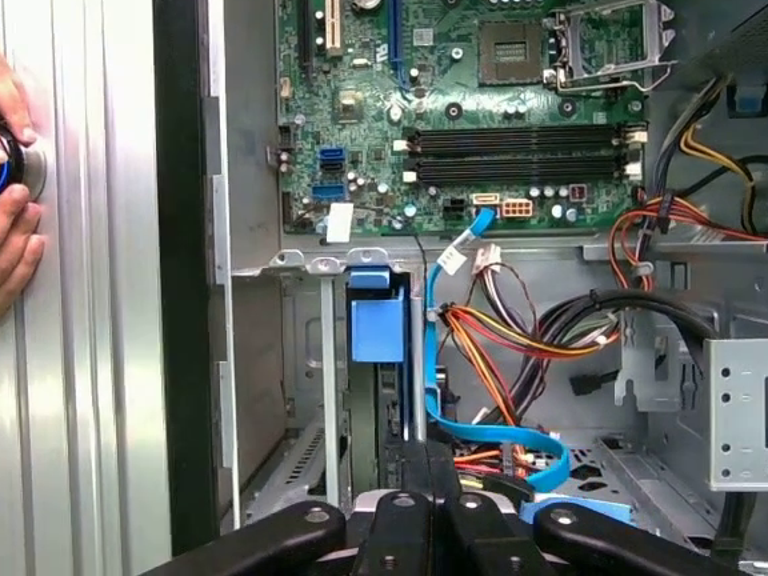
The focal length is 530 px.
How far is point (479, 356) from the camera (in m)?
0.305
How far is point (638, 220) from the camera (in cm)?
34.7
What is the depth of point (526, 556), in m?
0.088
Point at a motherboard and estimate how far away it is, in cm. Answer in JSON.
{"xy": [498, 86], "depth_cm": 35.5}
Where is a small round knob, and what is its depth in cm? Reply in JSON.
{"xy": [26, 171], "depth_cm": 38.5}
